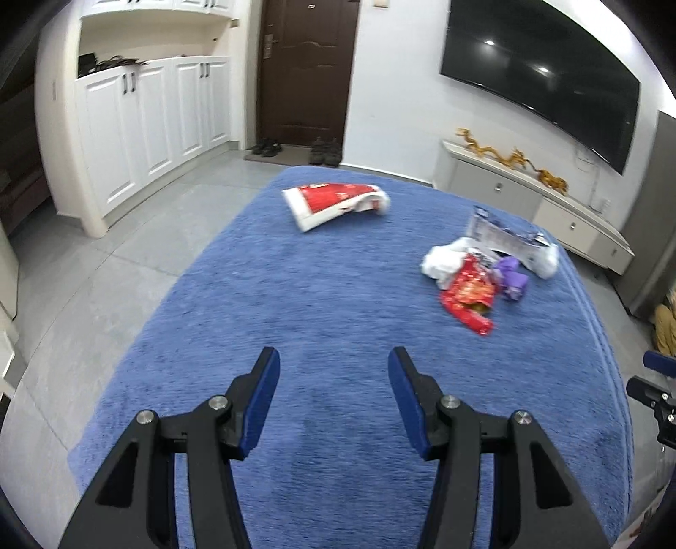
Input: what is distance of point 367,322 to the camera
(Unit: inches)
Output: It's 9 in away.
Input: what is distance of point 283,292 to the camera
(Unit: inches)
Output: It's 9 in away.
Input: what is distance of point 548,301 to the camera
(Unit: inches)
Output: It's 10 in away.
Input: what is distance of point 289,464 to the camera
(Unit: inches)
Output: It's 5 in away.
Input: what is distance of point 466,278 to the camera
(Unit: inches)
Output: It's 10 in away.
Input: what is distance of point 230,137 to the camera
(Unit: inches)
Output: It's 75 in away.
